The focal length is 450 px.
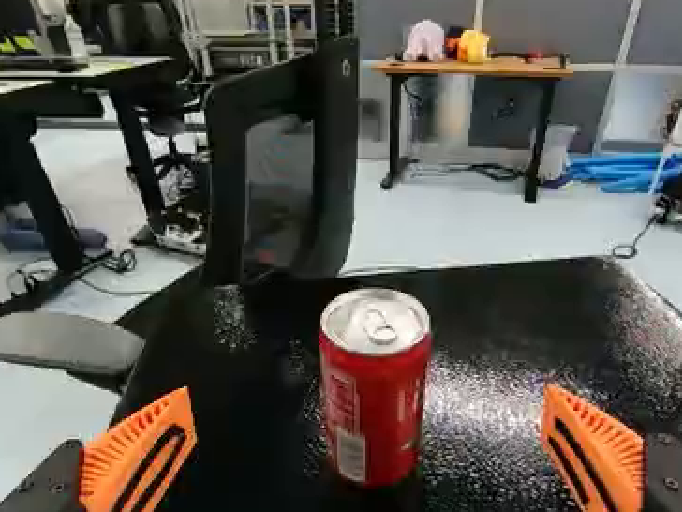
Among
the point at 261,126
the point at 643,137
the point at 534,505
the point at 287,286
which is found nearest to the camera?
the point at 534,505

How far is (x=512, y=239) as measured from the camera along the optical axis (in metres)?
2.260

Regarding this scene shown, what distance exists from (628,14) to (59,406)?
3.216 metres

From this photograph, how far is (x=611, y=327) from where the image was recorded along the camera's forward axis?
0.365 meters

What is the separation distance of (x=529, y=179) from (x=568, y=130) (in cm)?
38.1

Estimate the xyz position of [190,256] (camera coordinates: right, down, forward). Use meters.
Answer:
(-0.696, 0.008, 2.135)

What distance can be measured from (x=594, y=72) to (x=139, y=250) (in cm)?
272.7

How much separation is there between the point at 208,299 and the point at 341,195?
293 mm

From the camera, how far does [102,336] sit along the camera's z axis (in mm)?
657

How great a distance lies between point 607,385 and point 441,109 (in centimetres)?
301.0

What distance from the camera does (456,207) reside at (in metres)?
2.648

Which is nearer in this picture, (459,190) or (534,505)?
(534,505)

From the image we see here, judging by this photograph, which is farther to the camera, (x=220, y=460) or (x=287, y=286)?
(x=287, y=286)

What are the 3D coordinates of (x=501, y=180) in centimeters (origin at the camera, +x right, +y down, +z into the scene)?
(107.4, -49.2, 298.8)

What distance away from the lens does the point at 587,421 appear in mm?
141

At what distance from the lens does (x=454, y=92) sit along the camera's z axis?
300.1 cm

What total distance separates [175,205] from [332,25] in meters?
1.891

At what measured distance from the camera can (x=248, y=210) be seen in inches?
21.80

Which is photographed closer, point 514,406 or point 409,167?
point 514,406

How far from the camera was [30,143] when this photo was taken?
1670 millimetres

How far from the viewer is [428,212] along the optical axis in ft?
8.504

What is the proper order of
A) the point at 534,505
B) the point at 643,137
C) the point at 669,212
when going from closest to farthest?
1. the point at 534,505
2. the point at 669,212
3. the point at 643,137

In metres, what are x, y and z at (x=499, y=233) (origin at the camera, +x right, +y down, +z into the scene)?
(0.834, -0.114, 2.322)
